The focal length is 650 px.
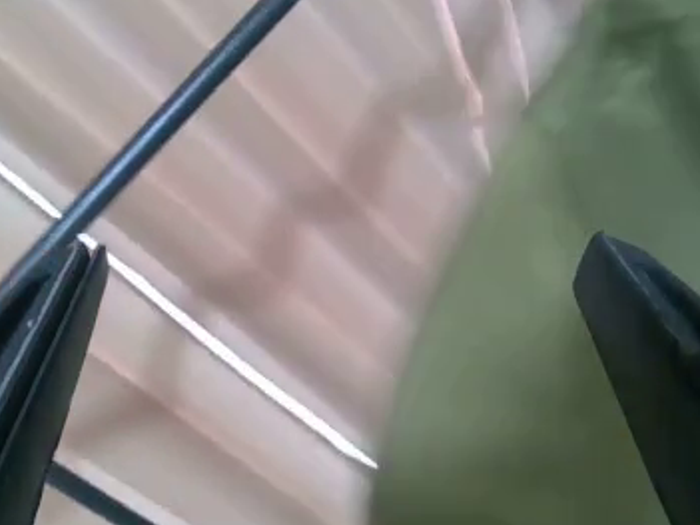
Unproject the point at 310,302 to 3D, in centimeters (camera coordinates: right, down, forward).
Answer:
(-5.7, 5.4, 89.8)

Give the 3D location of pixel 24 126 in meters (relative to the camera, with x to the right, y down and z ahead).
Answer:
(-0.357, -0.150, 0.692)

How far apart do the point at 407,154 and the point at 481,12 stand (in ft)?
0.67

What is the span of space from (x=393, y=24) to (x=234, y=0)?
206mm

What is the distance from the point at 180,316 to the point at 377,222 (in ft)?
0.97

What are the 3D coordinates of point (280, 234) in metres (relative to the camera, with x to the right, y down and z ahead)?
(-0.092, -0.037, 0.844)

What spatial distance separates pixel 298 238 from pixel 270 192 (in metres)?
0.07

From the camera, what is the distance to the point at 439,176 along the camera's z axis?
897 millimetres

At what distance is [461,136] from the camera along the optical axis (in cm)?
91.7

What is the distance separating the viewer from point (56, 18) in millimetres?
684

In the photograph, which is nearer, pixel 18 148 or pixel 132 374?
pixel 18 148

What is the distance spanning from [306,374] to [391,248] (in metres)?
0.21

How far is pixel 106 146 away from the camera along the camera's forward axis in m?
0.75

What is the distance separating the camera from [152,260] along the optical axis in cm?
77.3

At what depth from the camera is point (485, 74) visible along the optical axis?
2.994ft

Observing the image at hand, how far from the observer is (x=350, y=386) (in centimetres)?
95.5

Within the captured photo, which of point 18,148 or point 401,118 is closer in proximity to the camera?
point 18,148

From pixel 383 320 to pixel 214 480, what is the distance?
335 millimetres

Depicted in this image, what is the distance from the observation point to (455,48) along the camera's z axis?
0.88 meters

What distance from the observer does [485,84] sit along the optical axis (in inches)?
36.09
